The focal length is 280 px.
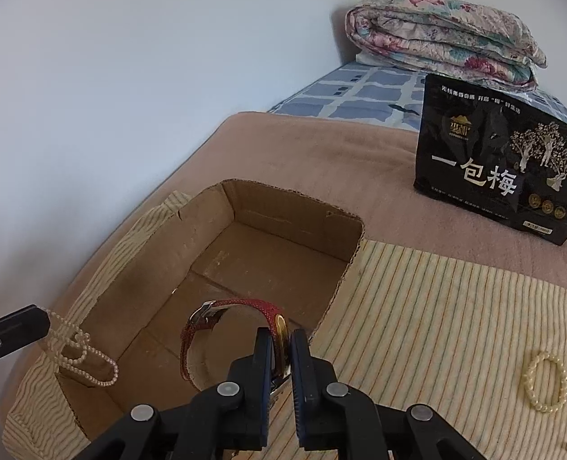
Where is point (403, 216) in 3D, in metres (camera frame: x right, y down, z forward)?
(0.138, -0.018, 0.298)

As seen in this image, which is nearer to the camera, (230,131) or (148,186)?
(148,186)

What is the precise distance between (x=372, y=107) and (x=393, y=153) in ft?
0.752

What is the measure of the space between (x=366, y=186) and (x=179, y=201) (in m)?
0.259

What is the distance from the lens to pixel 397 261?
25.5cm

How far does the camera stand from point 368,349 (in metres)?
0.201

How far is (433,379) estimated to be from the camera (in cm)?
17.0

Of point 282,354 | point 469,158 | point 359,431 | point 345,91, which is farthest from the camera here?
point 345,91

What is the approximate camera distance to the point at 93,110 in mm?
311

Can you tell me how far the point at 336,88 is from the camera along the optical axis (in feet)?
2.354

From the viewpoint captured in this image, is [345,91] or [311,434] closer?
[311,434]

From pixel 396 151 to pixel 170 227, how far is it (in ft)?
1.113

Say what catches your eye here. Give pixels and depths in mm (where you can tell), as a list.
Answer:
- red watch (229, 328)
- cream bead bracelet (546, 382)
- pearl necklace (81, 354)
- striped cloth (445, 310): 208 mm
- cardboard box (202, 225): 290 mm

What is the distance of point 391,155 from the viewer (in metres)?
0.389

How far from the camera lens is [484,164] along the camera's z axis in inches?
9.81

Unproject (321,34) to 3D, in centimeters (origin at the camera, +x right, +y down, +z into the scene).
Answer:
(13.4, -68.0, 77.1)

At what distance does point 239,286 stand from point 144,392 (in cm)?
13.8

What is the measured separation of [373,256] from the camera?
0.866 feet
